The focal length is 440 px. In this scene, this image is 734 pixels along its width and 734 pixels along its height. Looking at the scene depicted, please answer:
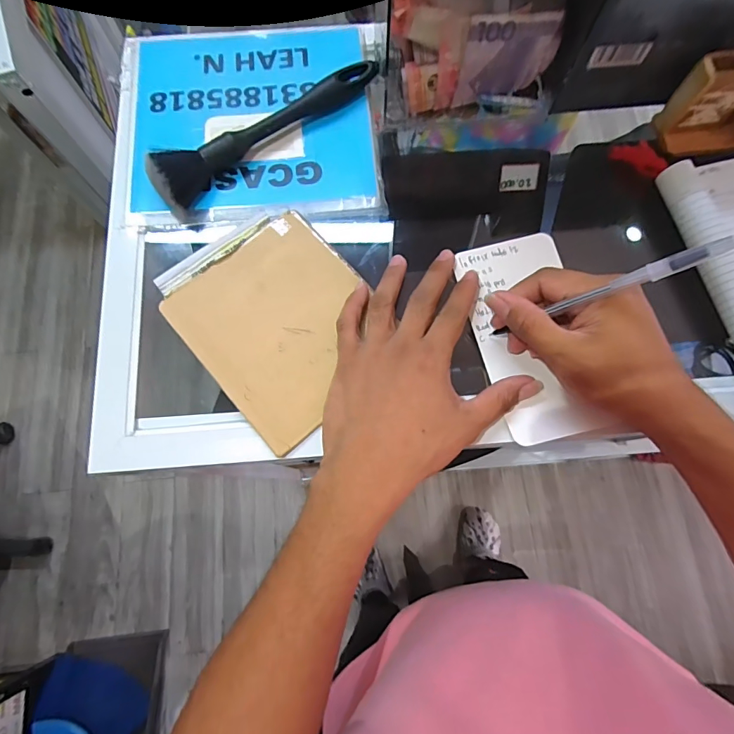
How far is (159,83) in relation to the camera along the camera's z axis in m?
0.40

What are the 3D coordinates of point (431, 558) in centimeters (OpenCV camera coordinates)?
(18.5, 55.0, 125.3)

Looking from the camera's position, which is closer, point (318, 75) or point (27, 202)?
point (318, 75)

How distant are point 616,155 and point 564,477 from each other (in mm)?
1117

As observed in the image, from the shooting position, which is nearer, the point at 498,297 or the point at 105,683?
the point at 498,297

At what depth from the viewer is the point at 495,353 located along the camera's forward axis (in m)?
0.34

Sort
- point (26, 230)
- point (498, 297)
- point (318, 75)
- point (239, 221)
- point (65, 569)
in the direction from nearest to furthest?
1. point (498, 297)
2. point (239, 221)
3. point (318, 75)
4. point (65, 569)
5. point (26, 230)

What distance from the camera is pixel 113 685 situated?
1.09 metres

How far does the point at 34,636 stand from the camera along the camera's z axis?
3.819 ft

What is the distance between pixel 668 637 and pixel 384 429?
4.531ft

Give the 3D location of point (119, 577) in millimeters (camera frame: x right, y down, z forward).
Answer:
(-699, 594, 1231)

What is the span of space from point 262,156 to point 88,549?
1.33 m

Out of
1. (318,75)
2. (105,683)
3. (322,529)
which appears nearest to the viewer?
(322,529)

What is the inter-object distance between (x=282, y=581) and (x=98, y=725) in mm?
1213

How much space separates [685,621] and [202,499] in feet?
4.48

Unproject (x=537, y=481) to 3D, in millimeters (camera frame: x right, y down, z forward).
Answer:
(510, 344, 1304)

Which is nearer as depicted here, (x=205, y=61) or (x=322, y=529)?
(x=322, y=529)

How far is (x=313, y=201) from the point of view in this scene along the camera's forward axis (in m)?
0.37

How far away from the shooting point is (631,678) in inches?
9.15

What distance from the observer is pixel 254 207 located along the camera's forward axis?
1.220ft

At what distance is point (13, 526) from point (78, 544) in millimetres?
198

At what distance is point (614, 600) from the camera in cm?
121.7

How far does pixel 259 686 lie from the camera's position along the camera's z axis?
0.824 feet
